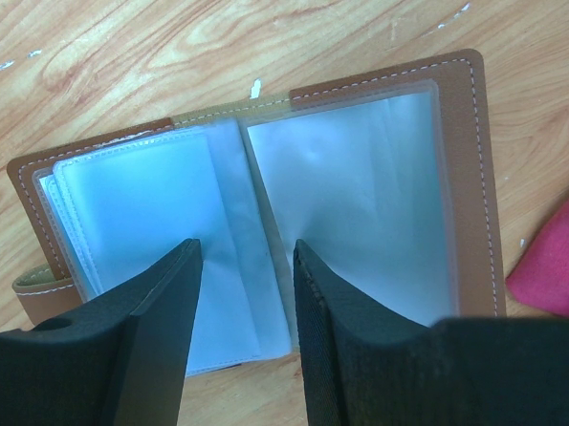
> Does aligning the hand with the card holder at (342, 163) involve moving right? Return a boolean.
true
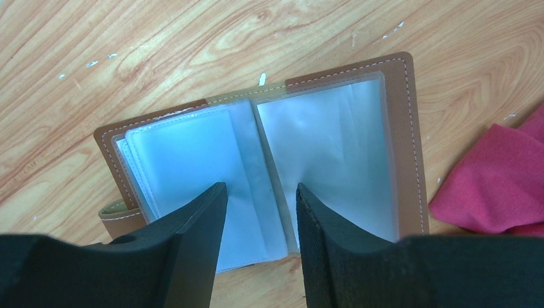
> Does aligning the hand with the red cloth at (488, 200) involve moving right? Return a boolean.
true
